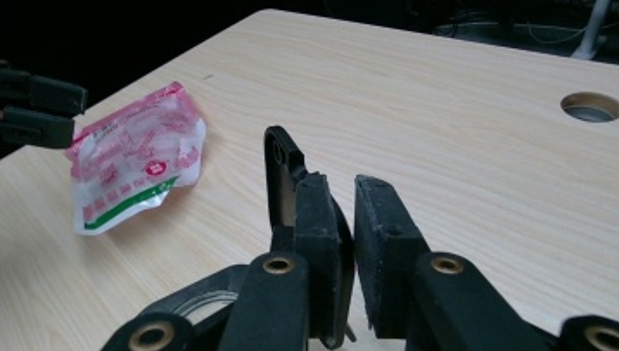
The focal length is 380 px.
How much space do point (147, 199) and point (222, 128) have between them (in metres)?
0.145

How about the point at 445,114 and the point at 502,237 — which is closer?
the point at 502,237

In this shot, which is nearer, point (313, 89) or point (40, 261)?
point (40, 261)

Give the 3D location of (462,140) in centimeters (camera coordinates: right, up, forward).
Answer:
(14.3, 3.2, 35.2)

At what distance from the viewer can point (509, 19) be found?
1471 mm

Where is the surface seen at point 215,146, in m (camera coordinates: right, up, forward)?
(-0.104, 0.032, 0.416)

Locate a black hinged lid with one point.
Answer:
[289, 178]

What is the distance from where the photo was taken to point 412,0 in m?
1.721

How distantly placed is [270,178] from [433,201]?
184 mm

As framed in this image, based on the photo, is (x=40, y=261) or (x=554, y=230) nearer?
(x=554, y=230)

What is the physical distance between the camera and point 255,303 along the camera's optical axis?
61 millimetres

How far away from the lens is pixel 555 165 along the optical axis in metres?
0.313

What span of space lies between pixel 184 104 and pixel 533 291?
1.314ft

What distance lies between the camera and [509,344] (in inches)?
2.01

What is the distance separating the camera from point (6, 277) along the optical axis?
0.332 metres

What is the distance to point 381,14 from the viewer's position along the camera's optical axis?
155.9 centimetres

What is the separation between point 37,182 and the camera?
1.409ft

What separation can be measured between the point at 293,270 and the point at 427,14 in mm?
1946
